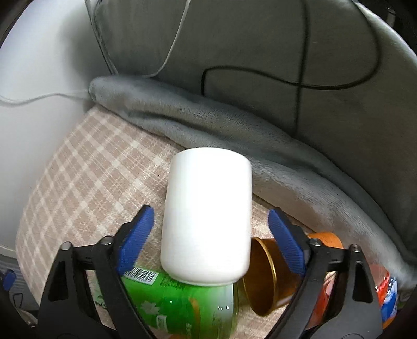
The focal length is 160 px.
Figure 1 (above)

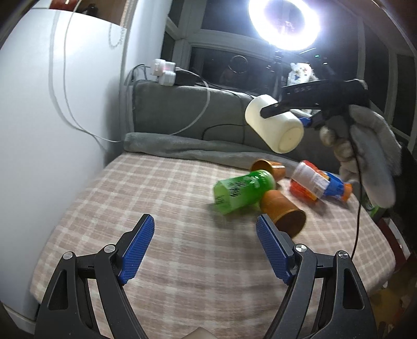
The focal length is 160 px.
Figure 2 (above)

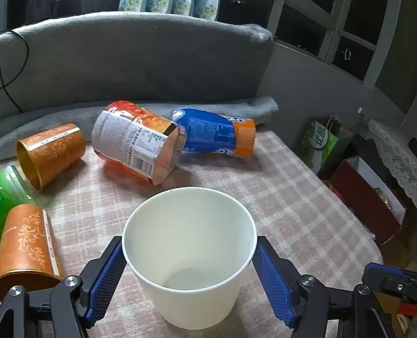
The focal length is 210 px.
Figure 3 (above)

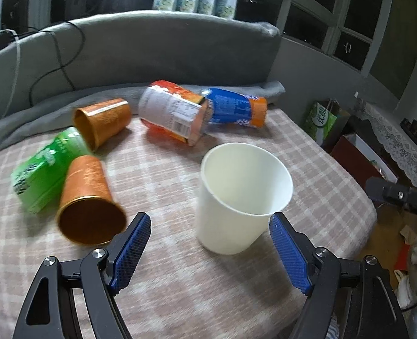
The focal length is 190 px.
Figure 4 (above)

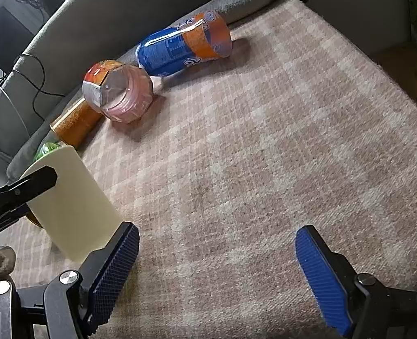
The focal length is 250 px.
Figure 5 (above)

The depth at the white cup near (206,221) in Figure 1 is 10 centimeters.
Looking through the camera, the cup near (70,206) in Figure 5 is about 19 centimeters away.
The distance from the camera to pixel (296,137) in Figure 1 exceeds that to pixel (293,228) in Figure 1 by 6 centimeters.
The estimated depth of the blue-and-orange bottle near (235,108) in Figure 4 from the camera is 31 centimeters.
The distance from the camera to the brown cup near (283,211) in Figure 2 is 22 centimeters.
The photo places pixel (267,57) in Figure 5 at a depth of 25 centimeters.
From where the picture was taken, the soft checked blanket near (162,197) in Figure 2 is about 29 centimeters away.
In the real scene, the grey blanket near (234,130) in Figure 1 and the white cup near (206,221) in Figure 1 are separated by 10 centimeters, point to point.
